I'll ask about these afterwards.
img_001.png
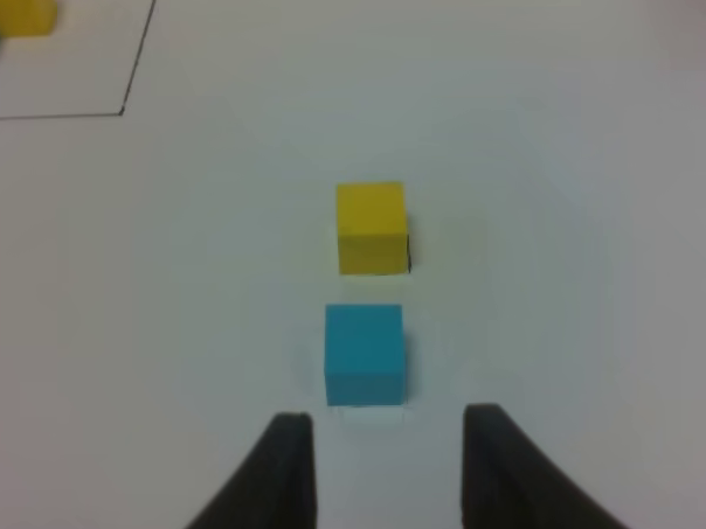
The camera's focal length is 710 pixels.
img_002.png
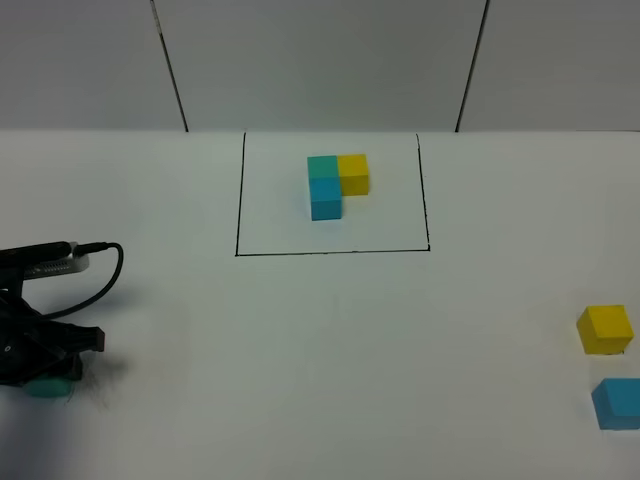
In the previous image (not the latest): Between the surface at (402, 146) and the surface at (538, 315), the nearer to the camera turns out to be the surface at (538, 315).
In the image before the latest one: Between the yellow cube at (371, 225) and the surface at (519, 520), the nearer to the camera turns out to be the surface at (519, 520).
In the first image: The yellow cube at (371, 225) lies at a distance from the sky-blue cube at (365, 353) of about 8.4 cm.
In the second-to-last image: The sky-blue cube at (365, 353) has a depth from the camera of 36.4 cm.
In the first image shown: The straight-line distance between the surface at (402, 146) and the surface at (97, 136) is 21.8 cm.
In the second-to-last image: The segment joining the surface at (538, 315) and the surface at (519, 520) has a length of 35.0 cm.
